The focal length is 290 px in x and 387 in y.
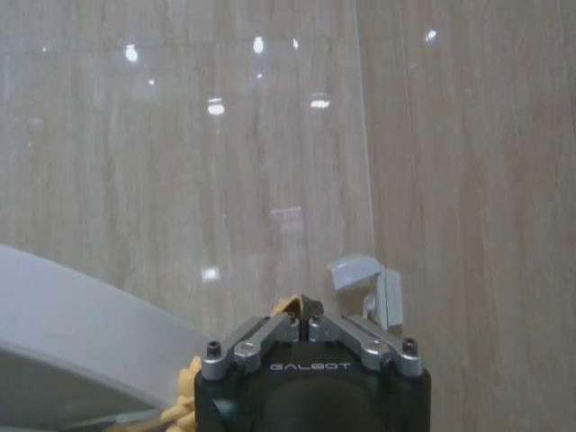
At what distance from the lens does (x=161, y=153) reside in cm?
68.2

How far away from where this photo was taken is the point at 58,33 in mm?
679

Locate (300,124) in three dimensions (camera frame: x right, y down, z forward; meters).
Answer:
(0.022, -0.171, 0.705)

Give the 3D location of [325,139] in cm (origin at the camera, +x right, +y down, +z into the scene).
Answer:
(8.2, -14.2, 70.3)

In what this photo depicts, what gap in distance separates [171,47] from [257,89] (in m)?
0.222

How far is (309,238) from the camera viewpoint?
2.249 feet

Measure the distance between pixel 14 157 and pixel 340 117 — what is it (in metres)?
0.751

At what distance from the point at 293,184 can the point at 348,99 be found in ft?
0.679

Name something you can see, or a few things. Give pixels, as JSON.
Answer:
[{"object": "lid", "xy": [80, 310]}, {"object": "ribbon", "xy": [185, 391]}]

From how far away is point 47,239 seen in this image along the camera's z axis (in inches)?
25.53

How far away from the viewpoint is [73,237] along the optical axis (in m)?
0.654

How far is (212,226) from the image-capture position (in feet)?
2.223

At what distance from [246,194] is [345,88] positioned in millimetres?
310

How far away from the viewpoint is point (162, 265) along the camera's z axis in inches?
26.17

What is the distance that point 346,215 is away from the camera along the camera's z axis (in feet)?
2.271
